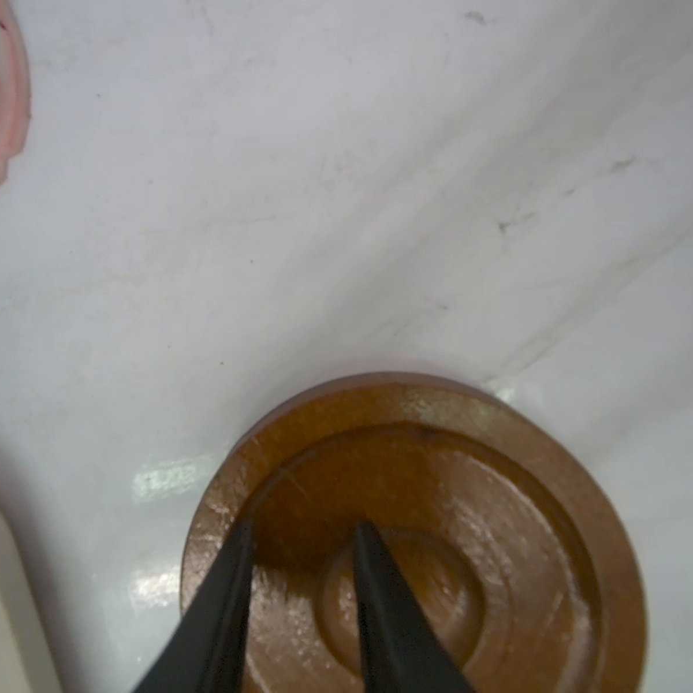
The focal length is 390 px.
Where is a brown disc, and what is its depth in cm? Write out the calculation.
Pixel: (402, 451)
Endpoints: (189, 533), (624, 533)
Size in the image = 624 - 189 = 435 px
Real size ≈ 9.6 cm
Distance from the camera = focal length * real size / size in the image = 390 * 9.6 / 435 = 8.6 cm
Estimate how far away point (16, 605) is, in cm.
10.4
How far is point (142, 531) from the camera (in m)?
0.110
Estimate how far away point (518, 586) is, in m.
0.087
